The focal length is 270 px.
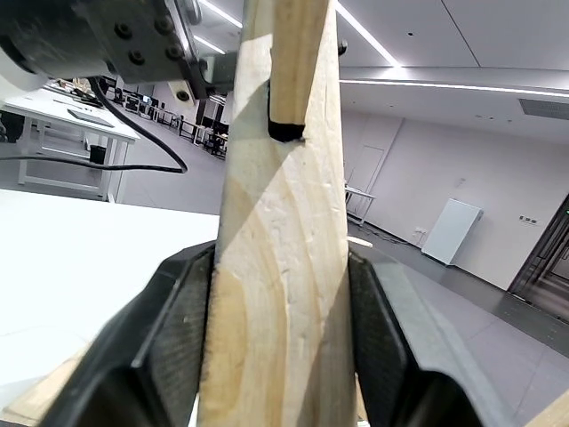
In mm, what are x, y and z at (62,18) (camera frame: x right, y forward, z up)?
(-107, 128, 102)

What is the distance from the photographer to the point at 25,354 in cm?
26.8

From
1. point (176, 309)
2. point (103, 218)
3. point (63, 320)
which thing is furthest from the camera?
point (103, 218)

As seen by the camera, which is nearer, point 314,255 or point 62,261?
point 314,255

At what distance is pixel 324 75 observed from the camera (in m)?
0.094

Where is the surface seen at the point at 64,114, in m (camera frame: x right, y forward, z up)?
(-1.212, 1.491, 0.636)

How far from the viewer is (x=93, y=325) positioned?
0.333 metres

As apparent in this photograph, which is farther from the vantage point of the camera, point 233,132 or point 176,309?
point 233,132

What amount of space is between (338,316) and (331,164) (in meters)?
0.048

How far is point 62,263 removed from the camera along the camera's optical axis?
41.6 centimetres

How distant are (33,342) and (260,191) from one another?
35.1cm

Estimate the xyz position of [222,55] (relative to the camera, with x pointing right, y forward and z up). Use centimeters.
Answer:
(-3.4, 15.4, 9.9)

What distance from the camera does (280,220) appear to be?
83 mm

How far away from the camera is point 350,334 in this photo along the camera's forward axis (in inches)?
3.07

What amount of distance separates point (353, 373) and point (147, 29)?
0.503 feet

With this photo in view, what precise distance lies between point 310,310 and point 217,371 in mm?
30

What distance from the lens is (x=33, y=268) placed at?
383mm

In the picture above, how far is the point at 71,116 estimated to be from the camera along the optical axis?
1521 mm

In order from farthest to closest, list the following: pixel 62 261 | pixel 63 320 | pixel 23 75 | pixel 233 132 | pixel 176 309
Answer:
1. pixel 62 261
2. pixel 63 320
3. pixel 23 75
4. pixel 233 132
5. pixel 176 309

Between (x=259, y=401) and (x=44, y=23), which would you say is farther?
(x=44, y=23)

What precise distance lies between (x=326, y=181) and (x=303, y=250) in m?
0.024

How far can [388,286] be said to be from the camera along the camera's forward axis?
66mm
